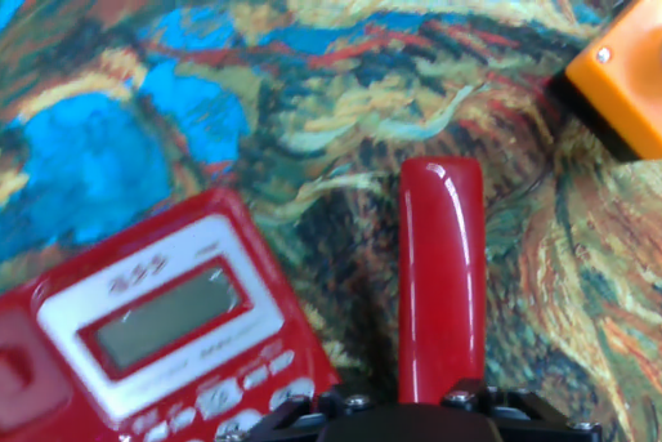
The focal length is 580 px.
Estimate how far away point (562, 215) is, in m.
0.35
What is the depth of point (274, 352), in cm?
29.6
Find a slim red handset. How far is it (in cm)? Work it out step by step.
Pixel: (442, 188)
Endpoints: (401, 280), (484, 280)
Apparent span = 484 − 401 = 83 px
Real span ≈ 4.6 cm
Depth = focal length × real span ÷ apparent span = 580 × 4.6 ÷ 83 = 32.1 cm
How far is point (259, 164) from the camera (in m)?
0.34
